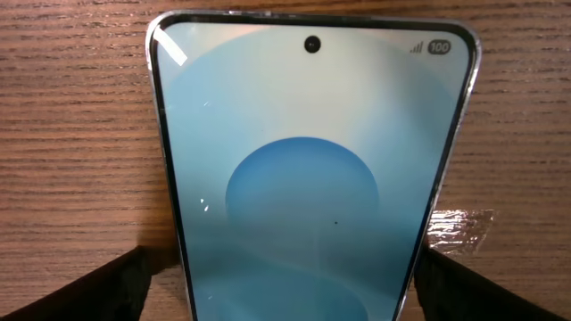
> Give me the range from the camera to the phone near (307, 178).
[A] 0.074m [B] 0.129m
[A] 0.074m
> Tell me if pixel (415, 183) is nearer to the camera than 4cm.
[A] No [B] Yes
[A] No
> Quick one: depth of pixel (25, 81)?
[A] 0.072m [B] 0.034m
[A] 0.072m
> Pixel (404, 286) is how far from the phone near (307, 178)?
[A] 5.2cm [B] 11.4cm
[A] 5.2cm
